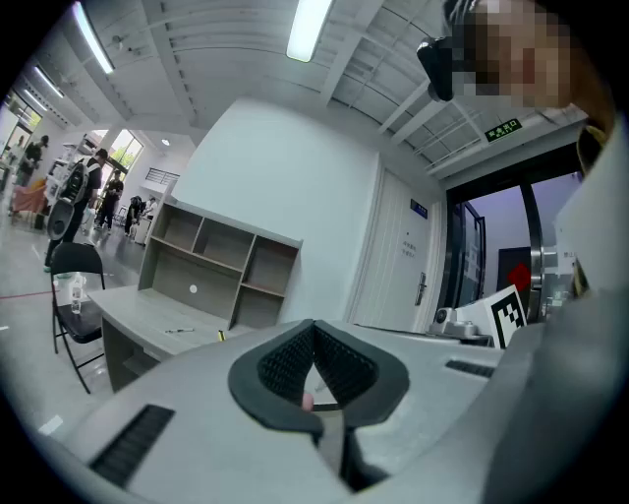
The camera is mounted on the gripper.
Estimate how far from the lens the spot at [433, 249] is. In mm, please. 1381
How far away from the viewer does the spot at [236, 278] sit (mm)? 834
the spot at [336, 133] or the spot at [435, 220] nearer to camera spot at [336, 133]
